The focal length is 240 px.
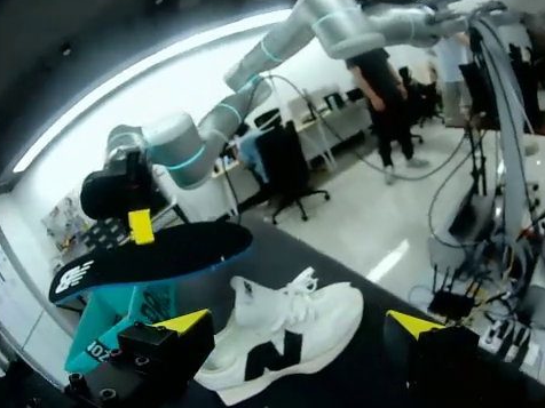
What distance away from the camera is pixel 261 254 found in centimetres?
66.3

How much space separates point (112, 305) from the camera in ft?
2.25

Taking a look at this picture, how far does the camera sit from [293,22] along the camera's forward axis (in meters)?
0.44

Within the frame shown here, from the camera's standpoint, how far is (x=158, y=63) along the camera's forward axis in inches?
104.89

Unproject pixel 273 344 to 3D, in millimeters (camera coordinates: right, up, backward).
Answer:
(-3, -185, -281)

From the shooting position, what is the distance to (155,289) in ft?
1.87

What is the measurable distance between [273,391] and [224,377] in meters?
0.08

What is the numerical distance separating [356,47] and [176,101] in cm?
306.1

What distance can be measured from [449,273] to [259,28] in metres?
3.94

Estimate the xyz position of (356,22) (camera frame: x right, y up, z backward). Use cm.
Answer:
(15.5, 37.6, -36.7)

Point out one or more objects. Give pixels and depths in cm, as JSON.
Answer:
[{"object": "shoe", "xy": [276, 336], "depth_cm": 28.5}]

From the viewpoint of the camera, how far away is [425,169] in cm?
212.1

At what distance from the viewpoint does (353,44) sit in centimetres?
38.9

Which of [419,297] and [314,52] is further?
[314,52]

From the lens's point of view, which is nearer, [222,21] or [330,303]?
[330,303]

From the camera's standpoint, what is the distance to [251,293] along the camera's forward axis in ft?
0.92

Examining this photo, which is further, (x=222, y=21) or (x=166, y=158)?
(x=222, y=21)

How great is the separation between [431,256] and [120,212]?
45.77 inches
